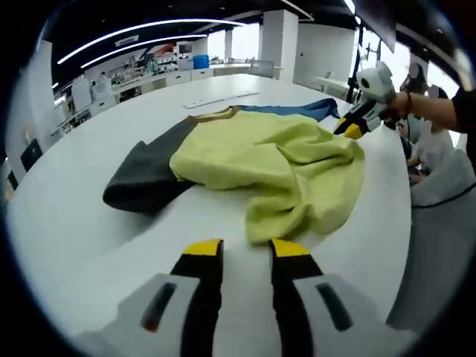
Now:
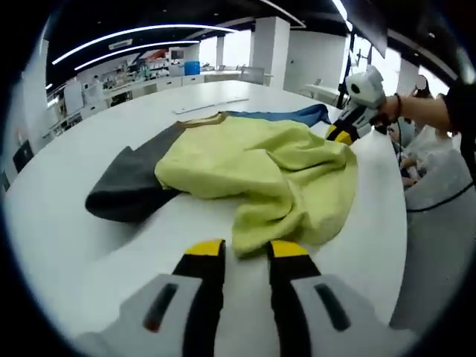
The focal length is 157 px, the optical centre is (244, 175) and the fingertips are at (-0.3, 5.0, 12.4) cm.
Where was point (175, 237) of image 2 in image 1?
[189, 227]
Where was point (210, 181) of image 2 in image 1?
[222, 174]
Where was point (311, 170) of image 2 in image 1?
[318, 164]
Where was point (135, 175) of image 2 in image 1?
[150, 169]
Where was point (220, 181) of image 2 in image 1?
[231, 173]
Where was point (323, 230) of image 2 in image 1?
[328, 221]
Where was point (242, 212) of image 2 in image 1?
[253, 203]
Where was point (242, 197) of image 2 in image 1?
[252, 189]
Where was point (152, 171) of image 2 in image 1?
[166, 164]
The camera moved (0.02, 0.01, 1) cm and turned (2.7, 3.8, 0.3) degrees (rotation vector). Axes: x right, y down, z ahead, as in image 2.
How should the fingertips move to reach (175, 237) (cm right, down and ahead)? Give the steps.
Same point in image 1: (189, 227)
Lens distortion: too large to triangulate
Depth by eye ~ 13.0 cm
Right of the camera ~ -6.5 cm
Down from the camera ~ 5.9 cm
Offset = (right, down, depth) - fingertips = (-6.5, 5.9, 13.0) - (-0.3, 5.0, 12.4) = (-6.2, 0.9, 0.6) cm
Is that point where the fingertips would close? no
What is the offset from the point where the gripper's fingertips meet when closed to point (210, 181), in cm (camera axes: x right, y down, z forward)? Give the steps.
Same point in image 1: (222, 174)
Lens distortion: small
With the camera's turn undone = (222, 174) rotated by (-2.7, -3.8, -0.3) degrees = (211, 182)
Shift in x = 211 - 210 = 1 px, too small to triangulate
Depth by eye ~ 15.9 cm
Right of the camera = (x - centre x) * depth / focal length = (210 - 244) * 15.9 / 157 = -3.4 cm
Down from the camera = (y - centre y) * depth / focal length = (181 - 175) * 15.9 / 157 = 0.6 cm
Offset = (right, down, depth) - fingertips = (-3.4, 0.6, 15.9) - (-0.3, 5.0, 12.4) = (-3.1, -4.4, 3.5) cm
Is that point where the fingertips would close? no
